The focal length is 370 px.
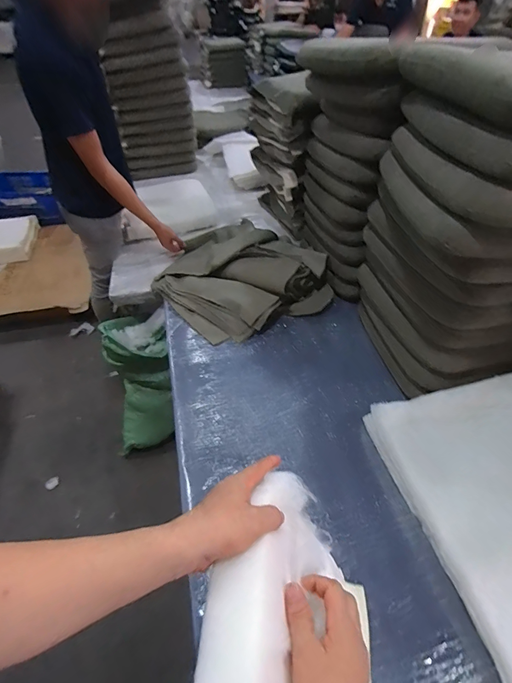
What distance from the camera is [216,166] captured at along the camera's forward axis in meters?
2.295

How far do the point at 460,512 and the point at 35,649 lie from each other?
0.718 meters

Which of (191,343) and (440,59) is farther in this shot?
(191,343)

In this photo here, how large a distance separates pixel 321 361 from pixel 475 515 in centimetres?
51.4

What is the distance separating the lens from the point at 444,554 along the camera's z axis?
2.253 ft

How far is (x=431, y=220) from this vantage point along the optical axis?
65.9 centimetres

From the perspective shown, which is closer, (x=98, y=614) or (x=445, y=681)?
(x=98, y=614)

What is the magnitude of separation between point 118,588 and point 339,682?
21.8 centimetres

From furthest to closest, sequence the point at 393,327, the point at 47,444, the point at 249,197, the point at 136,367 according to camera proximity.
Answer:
the point at 249,197, the point at 47,444, the point at 136,367, the point at 393,327

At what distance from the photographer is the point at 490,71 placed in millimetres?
557

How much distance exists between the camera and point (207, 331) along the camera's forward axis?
114.2 centimetres

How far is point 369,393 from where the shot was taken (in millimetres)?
966

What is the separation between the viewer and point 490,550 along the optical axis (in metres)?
0.659

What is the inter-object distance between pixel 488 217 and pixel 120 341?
121.0 centimetres

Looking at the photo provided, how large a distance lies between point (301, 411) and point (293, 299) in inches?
16.33

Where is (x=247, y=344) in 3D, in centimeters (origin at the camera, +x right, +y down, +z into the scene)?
(-2.7, 0.9, 112.1)

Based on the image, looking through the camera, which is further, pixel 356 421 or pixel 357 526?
pixel 356 421

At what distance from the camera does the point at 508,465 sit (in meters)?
0.732

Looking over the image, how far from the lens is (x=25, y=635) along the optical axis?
0.304m

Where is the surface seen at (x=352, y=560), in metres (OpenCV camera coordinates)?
(0.184, 0.419, 0.703)

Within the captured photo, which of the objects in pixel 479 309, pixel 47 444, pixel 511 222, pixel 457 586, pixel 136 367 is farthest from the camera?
pixel 47 444

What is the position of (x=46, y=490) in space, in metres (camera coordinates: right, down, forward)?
(-0.841, 0.598, 1.470)

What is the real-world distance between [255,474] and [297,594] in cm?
13.0
